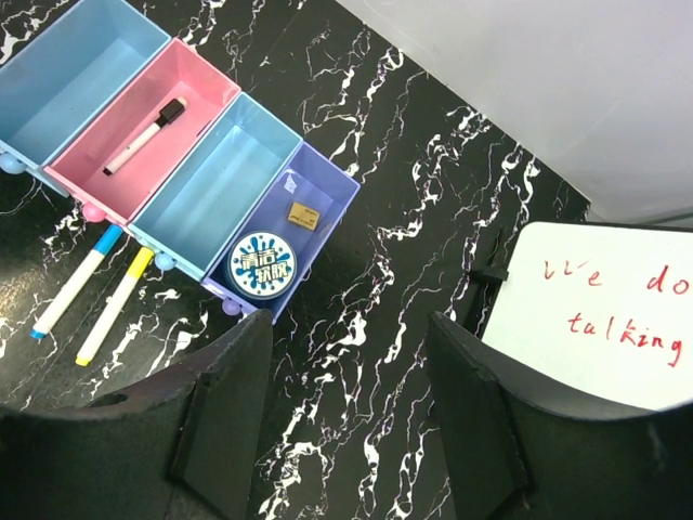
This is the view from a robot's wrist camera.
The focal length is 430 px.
Is the end light blue bin at (59, 83) still farther away than 60 centimeters along the line the tool tip is pointing? Return a boolean.
=> False
left/right distance from the fingertips to the end light blue bin at (59, 83)
=> Left 27.7 centimeters.
Approach-axis distance from fingertips to the blue-capped marker, please.
=> Approximately 17.9 centimeters.
I need to line up with the blue-capped marker. How far sideways?
=> Left 24.7 centimeters.
